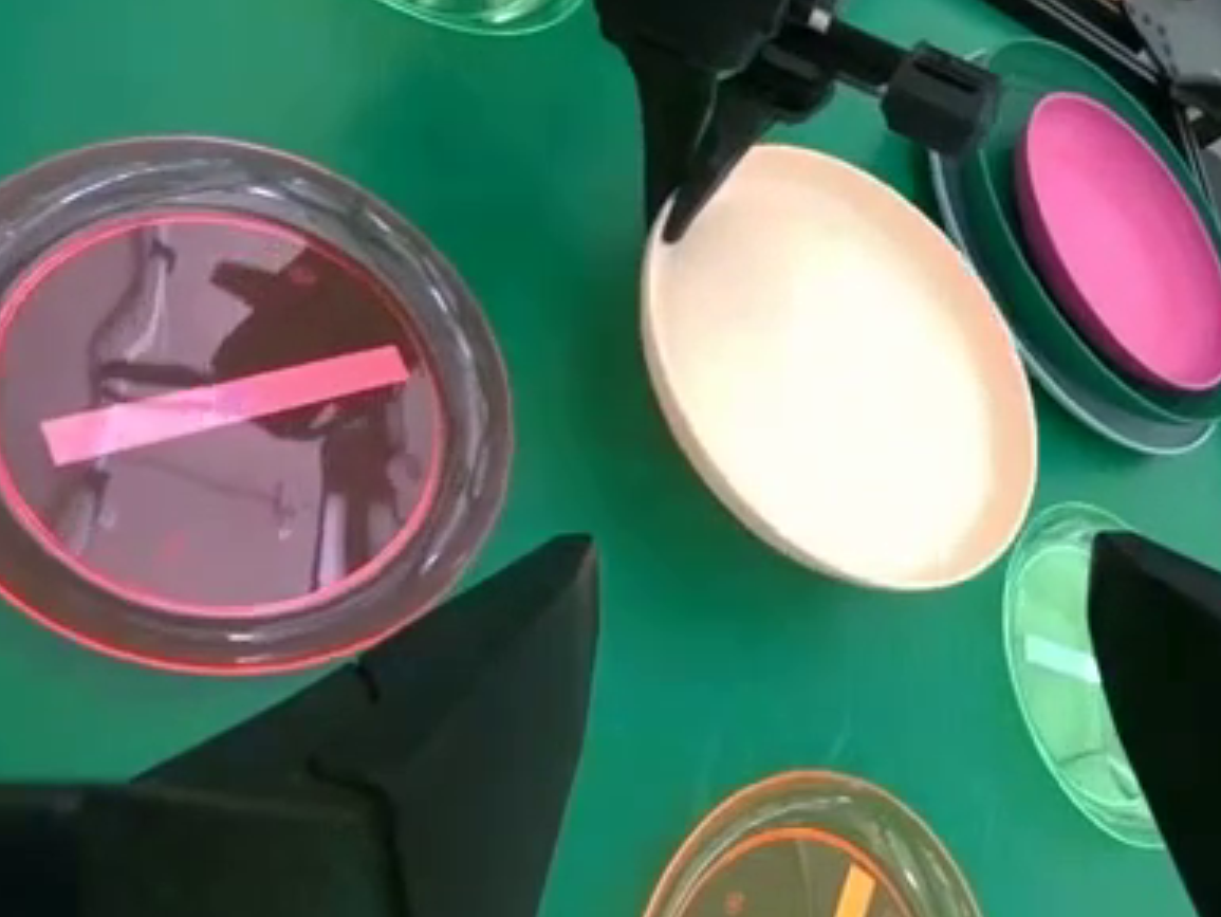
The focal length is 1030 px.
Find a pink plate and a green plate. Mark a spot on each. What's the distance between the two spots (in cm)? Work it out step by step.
Pink plate: pixel (1127, 261), depth ≈ 59.0 cm
Green plate: pixel (1041, 71), depth ≈ 63.4 cm
Offset across the image ≈ 12.8 cm
Depth offset = 63.4 − 59.0 = 4.4 cm
Distance = √(offset across the image² + depth offset²) = √(12.8² + 4.4²) = 13.5 cm
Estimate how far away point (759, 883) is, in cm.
33.9
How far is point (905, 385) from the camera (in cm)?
44.0
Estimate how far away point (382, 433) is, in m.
0.313
